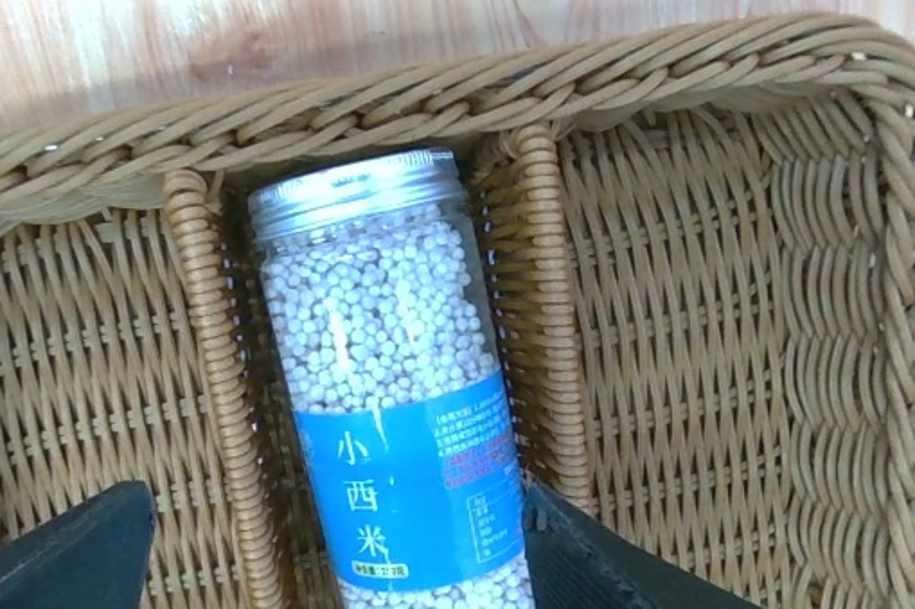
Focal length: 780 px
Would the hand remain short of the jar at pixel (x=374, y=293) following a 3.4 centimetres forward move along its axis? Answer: yes
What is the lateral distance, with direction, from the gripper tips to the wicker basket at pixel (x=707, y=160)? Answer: Estimate: 11.4 centimetres right.
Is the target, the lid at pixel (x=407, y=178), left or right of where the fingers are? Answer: I'm going with right.
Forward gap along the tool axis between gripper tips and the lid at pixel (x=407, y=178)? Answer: About 8.0 centimetres, forward only.
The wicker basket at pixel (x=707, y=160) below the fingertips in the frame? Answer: No.
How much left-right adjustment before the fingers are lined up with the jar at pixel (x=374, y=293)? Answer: 0.9 centimetres right or so.
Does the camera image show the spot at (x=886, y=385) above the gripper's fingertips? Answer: Yes.
